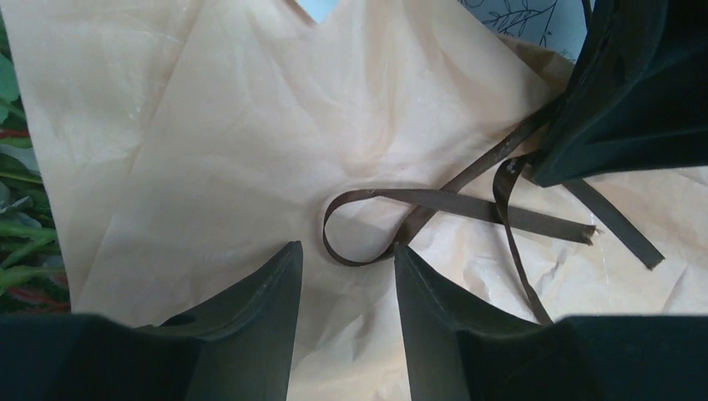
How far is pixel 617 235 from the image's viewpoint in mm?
186

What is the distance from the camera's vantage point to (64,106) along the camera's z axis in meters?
0.13

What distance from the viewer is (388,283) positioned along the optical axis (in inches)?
6.57

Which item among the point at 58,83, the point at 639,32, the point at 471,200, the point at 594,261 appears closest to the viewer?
the point at 639,32

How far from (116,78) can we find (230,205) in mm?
62

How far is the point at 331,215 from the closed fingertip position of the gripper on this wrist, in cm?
1.8

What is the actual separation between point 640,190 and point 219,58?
0.682 ft

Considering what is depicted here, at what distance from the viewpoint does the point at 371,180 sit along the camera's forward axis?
0.519 feet

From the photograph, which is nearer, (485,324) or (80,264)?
(485,324)

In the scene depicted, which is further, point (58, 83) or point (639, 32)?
point (58, 83)

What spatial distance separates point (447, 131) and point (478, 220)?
46mm

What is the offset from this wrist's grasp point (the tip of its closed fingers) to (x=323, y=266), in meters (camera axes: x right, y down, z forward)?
(-0.012, 0.009, 0.011)

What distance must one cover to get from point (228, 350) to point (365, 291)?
112mm

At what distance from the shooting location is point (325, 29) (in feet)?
0.47

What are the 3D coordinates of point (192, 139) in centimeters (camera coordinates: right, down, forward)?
(-6.4, -2.6, 14.0)

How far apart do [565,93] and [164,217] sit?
6.56 inches

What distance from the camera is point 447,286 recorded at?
0.317ft

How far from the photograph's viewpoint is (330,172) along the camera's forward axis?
0.15 m

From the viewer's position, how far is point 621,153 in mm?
146

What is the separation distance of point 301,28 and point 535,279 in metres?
0.16

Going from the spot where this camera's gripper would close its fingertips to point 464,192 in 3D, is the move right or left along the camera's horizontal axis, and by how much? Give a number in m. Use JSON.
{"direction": "right", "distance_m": 0.053}

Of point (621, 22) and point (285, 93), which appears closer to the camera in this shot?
point (621, 22)

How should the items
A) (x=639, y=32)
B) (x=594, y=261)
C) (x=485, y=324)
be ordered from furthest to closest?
(x=594, y=261)
(x=639, y=32)
(x=485, y=324)

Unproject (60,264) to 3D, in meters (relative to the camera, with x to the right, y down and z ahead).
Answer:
(-0.110, 0.022, 0.132)

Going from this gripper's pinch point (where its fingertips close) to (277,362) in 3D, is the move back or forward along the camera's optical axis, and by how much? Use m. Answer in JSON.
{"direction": "back", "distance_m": 0.055}

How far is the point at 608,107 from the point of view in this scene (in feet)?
0.39

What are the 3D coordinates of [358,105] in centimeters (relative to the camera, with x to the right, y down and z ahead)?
(0.1, -4.1, 14.9)
